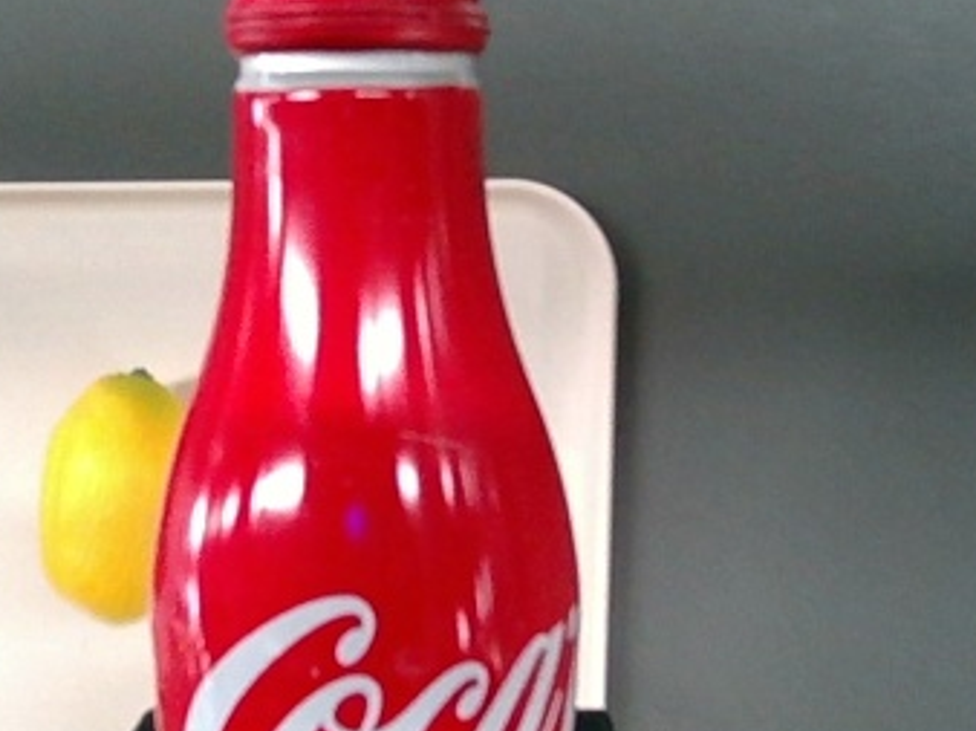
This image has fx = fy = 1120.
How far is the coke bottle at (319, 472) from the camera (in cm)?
12.1
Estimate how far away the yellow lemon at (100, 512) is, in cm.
35.4
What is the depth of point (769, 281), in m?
0.358
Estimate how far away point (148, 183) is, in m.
0.395
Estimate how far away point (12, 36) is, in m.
0.405
